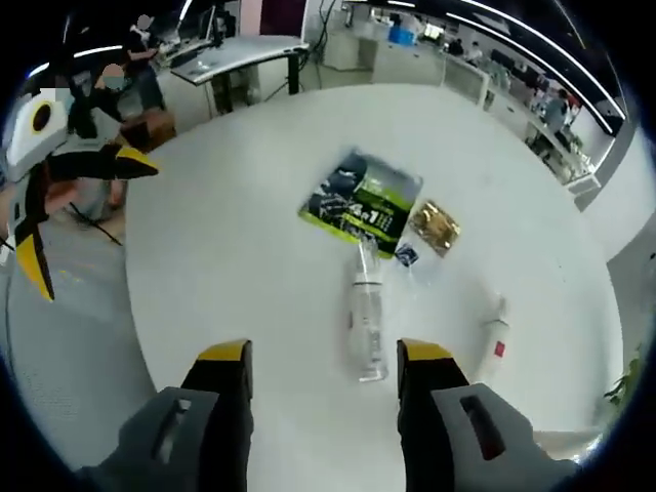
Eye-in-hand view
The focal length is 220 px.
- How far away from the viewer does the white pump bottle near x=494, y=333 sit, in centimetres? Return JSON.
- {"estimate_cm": 16.1}
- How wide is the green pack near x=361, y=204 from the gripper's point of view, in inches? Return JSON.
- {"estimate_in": 4.6}
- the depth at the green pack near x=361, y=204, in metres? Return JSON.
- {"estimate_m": 0.258}
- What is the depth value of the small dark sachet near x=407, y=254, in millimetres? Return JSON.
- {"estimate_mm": 228}
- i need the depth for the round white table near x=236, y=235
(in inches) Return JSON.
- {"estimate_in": 9.0}
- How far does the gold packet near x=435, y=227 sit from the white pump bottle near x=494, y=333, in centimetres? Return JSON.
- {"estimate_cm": 15.0}
